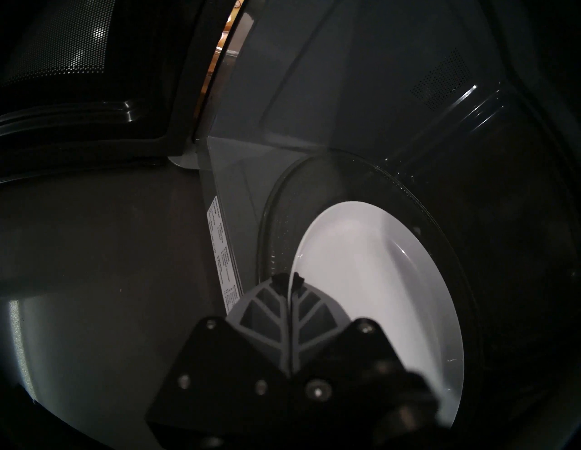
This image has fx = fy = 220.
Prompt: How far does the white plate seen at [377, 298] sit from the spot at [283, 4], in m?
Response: 0.221 m

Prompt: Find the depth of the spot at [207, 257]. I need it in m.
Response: 0.176 m

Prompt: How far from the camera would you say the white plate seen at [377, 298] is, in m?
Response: 0.181 m

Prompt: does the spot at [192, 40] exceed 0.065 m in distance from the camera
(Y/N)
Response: Y

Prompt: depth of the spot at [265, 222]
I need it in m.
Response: 0.158 m

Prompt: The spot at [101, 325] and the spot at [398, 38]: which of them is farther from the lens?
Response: the spot at [398, 38]

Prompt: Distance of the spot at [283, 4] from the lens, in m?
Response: 0.109 m

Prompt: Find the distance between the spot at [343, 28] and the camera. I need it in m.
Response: 0.133 m

